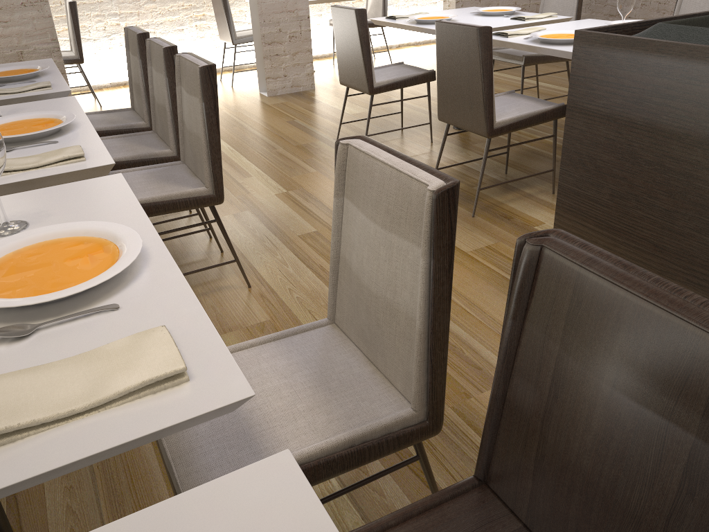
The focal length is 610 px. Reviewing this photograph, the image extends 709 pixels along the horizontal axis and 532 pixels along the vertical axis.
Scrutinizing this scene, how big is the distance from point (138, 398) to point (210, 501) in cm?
21

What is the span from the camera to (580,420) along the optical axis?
79 centimetres

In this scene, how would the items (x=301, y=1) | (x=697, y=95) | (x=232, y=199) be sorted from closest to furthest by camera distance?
(x=697, y=95), (x=232, y=199), (x=301, y=1)

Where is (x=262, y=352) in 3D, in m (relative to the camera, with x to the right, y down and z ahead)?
(-0.20, 0.25, 1.36)

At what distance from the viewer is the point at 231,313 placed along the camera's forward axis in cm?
237

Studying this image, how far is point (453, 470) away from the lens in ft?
5.35

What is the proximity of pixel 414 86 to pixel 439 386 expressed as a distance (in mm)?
4925

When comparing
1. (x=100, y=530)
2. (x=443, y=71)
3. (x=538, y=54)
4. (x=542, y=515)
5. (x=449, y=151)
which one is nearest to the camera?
(x=100, y=530)

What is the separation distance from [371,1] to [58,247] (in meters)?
6.25

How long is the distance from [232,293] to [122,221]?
48.2 inches

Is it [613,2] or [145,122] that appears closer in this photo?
[145,122]

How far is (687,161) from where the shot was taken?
174 cm

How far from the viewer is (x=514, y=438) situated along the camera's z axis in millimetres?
937

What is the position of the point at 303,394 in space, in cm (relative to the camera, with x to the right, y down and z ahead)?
(-10, 31, 122)

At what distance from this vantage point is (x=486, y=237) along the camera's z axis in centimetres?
286

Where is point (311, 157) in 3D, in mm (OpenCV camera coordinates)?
(-279, -542, 4024)

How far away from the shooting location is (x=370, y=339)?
4.27ft

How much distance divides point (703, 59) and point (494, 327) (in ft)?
3.51

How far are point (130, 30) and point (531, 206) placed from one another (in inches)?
90.2

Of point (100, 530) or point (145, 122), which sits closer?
point (100, 530)

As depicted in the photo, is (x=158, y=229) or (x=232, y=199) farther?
(x=232, y=199)

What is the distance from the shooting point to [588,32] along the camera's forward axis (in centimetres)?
193

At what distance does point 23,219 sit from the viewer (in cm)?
134
